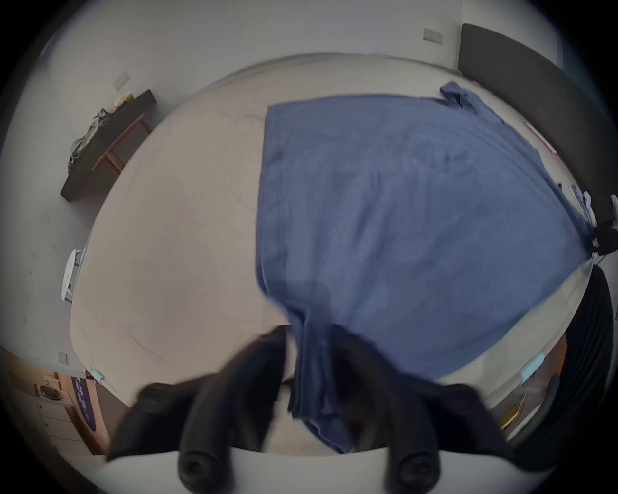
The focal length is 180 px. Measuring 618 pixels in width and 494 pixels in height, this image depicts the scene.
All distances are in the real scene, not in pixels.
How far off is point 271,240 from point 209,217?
90 millimetres

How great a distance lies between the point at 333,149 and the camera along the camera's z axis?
215mm

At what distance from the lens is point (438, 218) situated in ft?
0.514

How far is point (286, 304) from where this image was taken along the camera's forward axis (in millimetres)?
141

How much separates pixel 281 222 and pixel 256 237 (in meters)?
0.028

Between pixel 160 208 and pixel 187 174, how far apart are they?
0.241 ft

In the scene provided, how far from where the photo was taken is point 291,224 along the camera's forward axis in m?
0.177

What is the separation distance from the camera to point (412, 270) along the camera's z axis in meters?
0.145

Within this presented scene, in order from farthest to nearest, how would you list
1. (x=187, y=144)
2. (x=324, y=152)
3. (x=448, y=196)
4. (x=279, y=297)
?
(x=187, y=144) → (x=324, y=152) → (x=448, y=196) → (x=279, y=297)

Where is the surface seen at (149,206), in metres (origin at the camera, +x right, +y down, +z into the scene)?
(-0.280, -0.072, 0.236)

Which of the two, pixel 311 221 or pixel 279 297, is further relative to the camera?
pixel 311 221

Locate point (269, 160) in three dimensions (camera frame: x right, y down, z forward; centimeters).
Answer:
(-5.3, -11.6, 22.3)

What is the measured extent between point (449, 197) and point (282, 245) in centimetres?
19.4

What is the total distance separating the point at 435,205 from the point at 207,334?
0.858 ft

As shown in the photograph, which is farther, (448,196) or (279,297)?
(448,196)

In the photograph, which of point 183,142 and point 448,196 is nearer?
point 448,196

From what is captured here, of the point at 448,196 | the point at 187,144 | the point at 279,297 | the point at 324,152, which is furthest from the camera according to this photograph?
the point at 187,144

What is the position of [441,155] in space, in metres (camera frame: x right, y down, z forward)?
(0.189, -0.132, 0.194)

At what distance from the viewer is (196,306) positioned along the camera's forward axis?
0.150 meters

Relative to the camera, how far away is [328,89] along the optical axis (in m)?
0.331

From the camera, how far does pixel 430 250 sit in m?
0.146

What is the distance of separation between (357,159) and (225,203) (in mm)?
167

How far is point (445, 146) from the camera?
202mm
